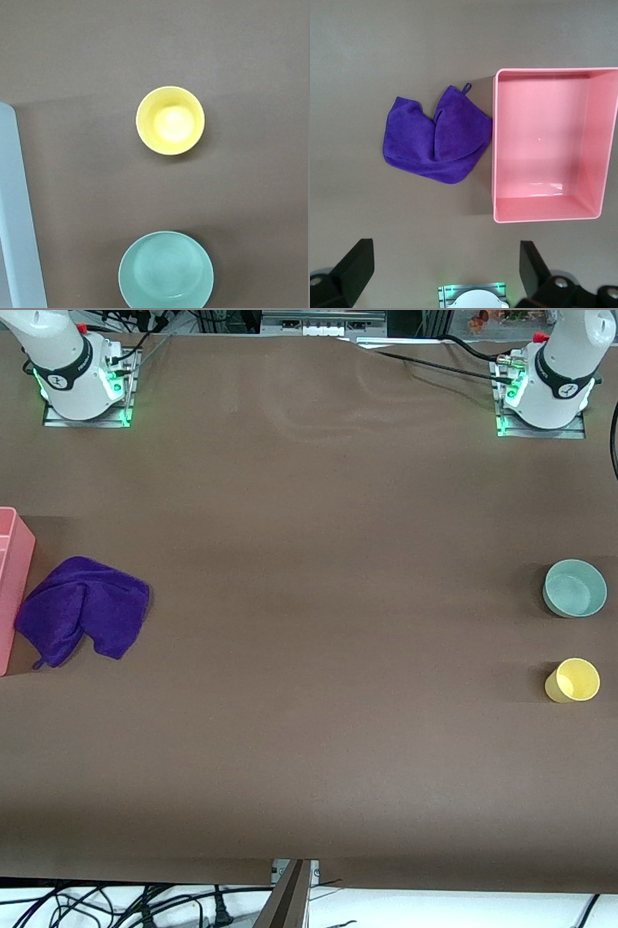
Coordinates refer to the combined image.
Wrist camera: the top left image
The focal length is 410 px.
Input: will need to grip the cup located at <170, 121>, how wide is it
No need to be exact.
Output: 81 millimeters
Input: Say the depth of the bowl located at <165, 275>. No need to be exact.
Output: 541 millimeters
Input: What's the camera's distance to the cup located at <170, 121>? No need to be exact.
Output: 518 millimeters
